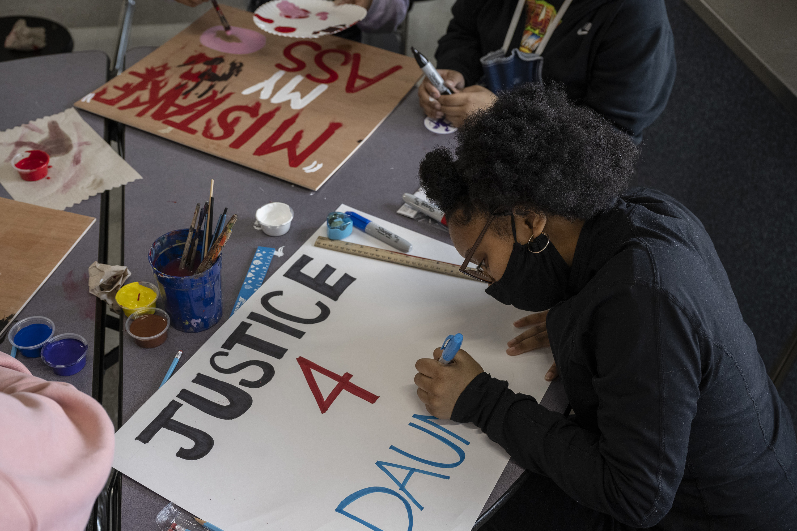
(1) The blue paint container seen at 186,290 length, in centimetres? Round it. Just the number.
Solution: 16
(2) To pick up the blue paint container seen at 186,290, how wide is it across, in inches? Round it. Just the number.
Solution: 4
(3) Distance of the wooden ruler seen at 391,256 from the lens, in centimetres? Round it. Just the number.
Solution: 135
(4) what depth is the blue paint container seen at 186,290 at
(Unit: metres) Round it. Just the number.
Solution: 1.14
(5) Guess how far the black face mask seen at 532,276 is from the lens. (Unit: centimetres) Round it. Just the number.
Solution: 116
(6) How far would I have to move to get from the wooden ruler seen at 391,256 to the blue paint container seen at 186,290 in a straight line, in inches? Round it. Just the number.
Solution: 15
